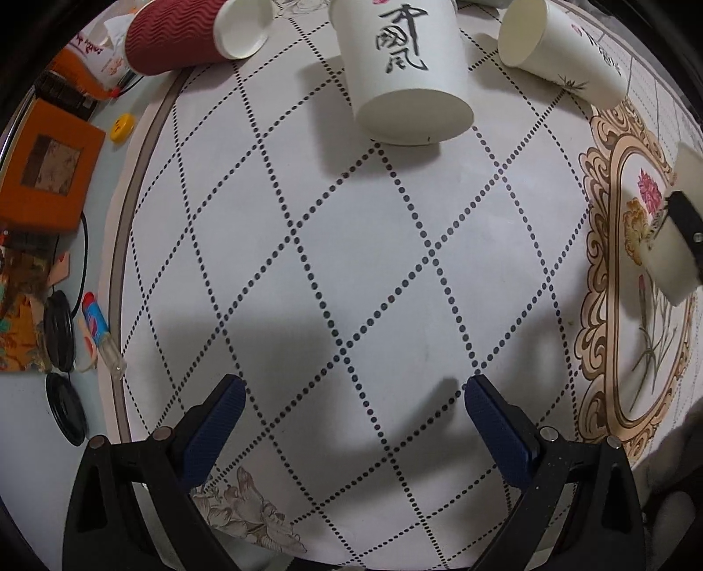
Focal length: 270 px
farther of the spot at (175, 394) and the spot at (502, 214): spot at (175, 394)
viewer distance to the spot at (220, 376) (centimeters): 13.4
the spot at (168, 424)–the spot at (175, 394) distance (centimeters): 3.1
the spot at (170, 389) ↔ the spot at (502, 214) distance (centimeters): 22.1
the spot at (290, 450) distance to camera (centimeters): 13.1
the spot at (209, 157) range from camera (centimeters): 13.3
